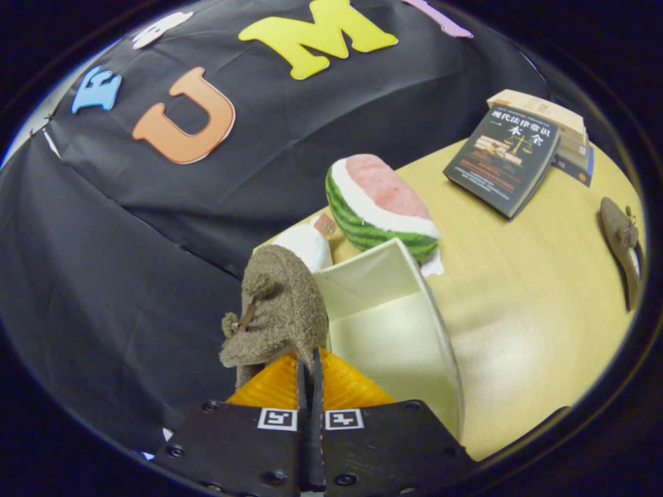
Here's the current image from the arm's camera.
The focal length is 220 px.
The surface at (430, 181) is how far from the camera (cm)? Use a full sentence.
Looking through the camera, the surface at (430, 181) is about 46.3 cm away.

The surface at (195, 373) is how far from the camera (cm)? Use a full sentence.
Looking through the camera, the surface at (195, 373) is about 61.3 cm away.

The surface at (225, 171) is how far from the camera (cm)? Use a full sentence.
Looking through the camera, the surface at (225, 171) is about 58.2 cm away.

The surface at (457, 307) is how far from the camera (cm)? Use a full sentence.
Looking through the camera, the surface at (457, 307) is about 29.0 cm away.

